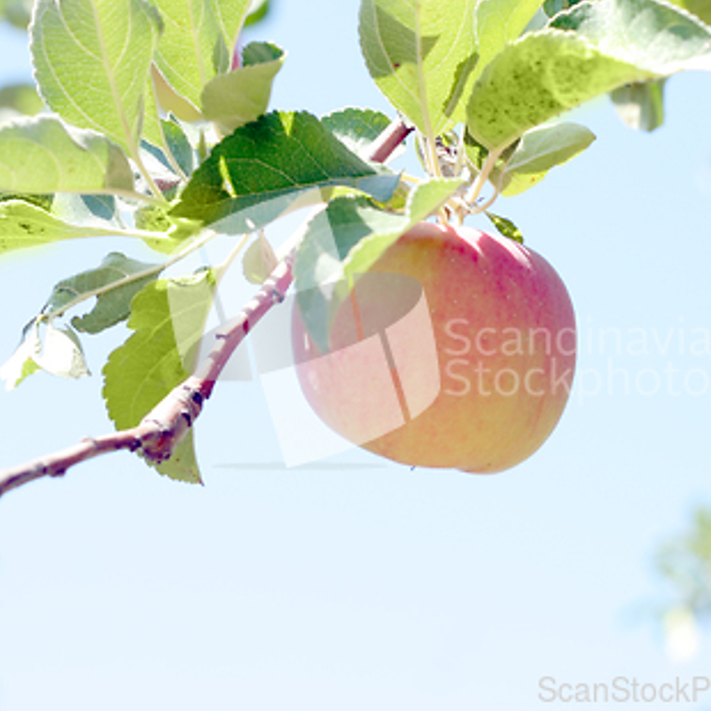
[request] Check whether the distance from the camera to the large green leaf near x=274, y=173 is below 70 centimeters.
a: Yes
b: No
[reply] a
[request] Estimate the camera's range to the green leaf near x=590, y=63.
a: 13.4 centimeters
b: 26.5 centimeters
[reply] b
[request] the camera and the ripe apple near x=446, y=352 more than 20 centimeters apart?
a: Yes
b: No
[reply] a
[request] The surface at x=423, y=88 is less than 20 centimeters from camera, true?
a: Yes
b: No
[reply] b
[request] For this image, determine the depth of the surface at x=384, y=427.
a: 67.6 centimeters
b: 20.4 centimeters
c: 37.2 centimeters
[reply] c
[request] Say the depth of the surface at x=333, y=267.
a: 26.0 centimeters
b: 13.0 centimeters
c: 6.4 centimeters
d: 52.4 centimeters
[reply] a
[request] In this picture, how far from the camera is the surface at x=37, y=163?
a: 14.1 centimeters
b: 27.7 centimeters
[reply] b
